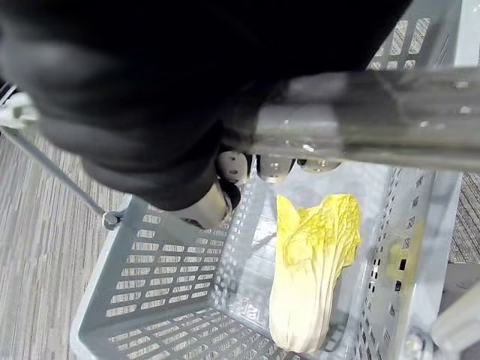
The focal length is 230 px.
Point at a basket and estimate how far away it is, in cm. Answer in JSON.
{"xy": [177, 290], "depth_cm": 31.9}
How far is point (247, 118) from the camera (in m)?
0.07
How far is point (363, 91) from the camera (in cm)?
5.4
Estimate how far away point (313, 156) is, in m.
0.06
